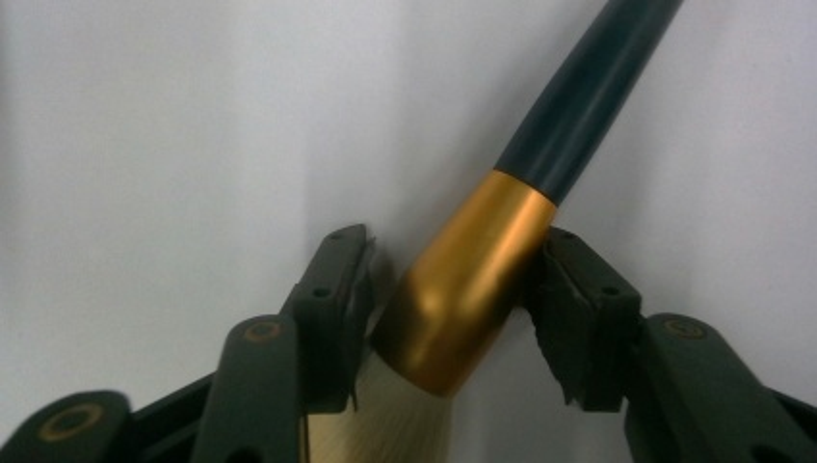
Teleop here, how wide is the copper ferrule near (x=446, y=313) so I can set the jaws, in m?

About 0.020 m.

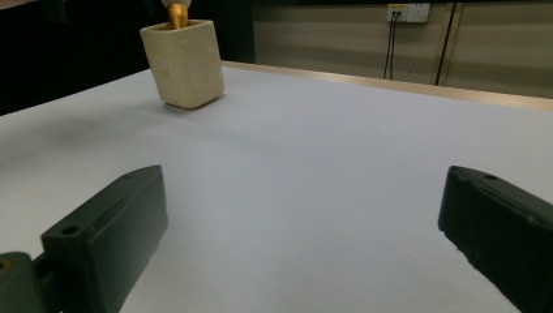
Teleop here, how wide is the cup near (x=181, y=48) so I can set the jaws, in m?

About 0.097 m.

